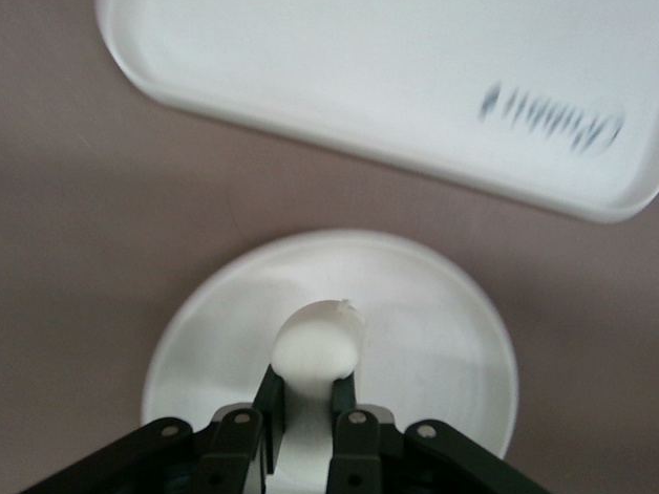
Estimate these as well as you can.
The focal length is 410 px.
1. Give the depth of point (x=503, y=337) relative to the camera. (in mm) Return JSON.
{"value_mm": 214}
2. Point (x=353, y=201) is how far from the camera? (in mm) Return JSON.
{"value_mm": 217}
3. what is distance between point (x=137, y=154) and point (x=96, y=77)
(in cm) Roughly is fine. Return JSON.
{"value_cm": 4}
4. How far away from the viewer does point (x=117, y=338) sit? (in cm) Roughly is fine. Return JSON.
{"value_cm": 22}
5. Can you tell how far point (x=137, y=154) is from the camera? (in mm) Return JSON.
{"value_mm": 201}
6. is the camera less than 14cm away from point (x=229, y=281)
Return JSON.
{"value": false}
